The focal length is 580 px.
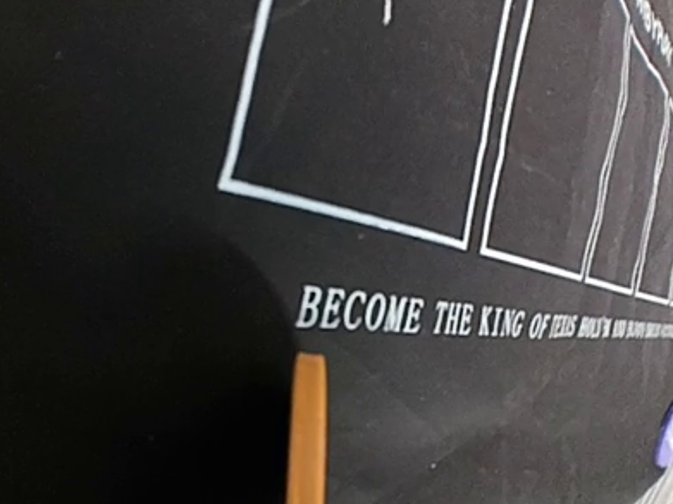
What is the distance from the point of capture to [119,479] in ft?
0.233

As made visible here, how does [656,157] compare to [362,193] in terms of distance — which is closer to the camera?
[362,193]

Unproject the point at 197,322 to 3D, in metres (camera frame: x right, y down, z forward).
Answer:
(-0.019, 0.009, 0.076)

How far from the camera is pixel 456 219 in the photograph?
0.388 ft

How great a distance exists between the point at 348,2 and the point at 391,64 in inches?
0.56

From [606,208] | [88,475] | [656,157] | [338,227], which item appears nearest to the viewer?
[88,475]

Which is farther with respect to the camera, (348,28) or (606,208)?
(606,208)

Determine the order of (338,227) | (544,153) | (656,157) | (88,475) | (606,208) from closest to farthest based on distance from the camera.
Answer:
(88,475)
(338,227)
(544,153)
(606,208)
(656,157)

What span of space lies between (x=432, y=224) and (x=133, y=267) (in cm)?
6.2

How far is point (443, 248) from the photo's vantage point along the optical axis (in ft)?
0.380

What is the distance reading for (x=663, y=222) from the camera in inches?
9.90

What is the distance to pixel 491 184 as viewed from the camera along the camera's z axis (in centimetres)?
12.6

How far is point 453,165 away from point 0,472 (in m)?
0.095

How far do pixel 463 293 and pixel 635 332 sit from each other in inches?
6.69

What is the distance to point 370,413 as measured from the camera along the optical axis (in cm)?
10.8

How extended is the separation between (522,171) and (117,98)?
0.334 ft

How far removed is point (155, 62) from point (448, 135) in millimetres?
63

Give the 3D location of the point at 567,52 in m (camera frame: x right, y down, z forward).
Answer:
(0.063, -0.055, 0.145)

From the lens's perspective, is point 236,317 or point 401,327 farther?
point 401,327

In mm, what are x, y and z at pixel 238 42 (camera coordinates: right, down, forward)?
(-13, -28, 73)

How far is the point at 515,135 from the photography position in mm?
131

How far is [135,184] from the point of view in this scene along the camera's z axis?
0.066 meters

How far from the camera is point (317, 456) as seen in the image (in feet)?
0.246
